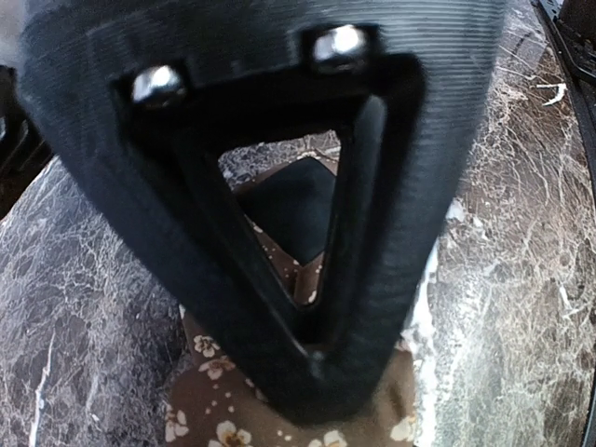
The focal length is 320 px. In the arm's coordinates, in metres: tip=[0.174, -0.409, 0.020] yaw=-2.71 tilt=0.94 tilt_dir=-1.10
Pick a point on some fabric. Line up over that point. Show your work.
Fabric: pixel (218, 409)
Spot straight below the gripper: (297, 394)
Error right in the picture ≈ -0.016 m
Error up in the picture ≈ -0.004 m
Picture right, in the arm's axes = (cos(yaw), sin(yaw)) = (cos(-2.71), sin(-2.71)) = (-0.908, -0.418)
Picture up, in the arm's axes = (-sin(yaw), cos(yaw)) = (0.418, -0.908)
Move = error right × picture right + error up × picture up = -0.016 × (-0.908, -0.418) + (-0.004) × (0.418, -0.908) = (0.013, 0.010) m
Goal = tip + move = (0.174, -0.409) + (0.013, 0.010) = (0.187, -0.399) m
Length of the move = √(0.013² + 0.010²) = 0.016 m
Already lined up (within 0.02 m)? 0.016 < 0.02, so yes
